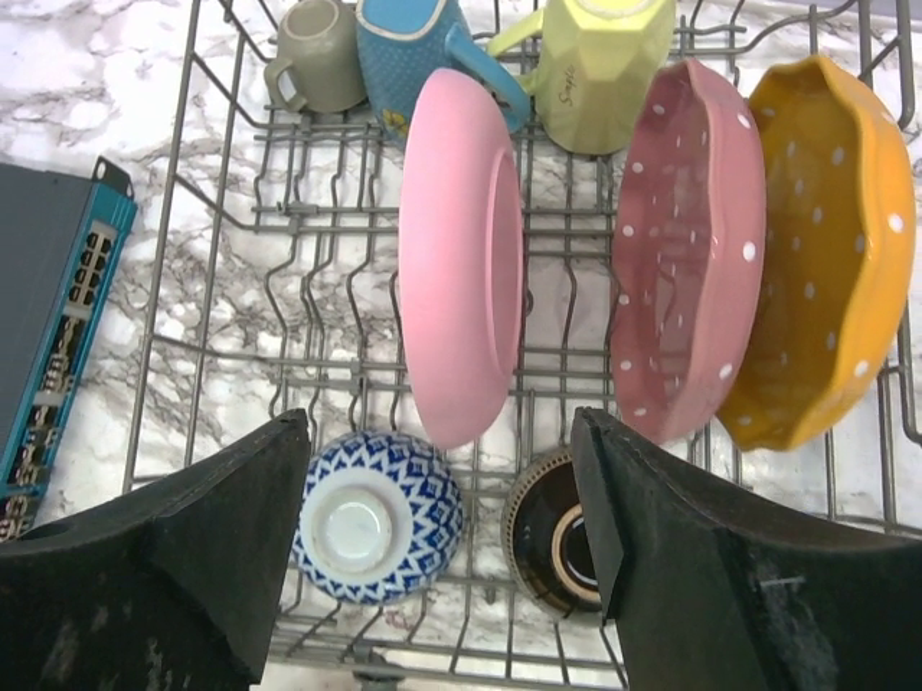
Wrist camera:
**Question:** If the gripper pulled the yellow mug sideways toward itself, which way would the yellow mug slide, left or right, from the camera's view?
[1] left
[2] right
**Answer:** 1

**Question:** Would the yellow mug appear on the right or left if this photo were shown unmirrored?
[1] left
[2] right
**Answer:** 2

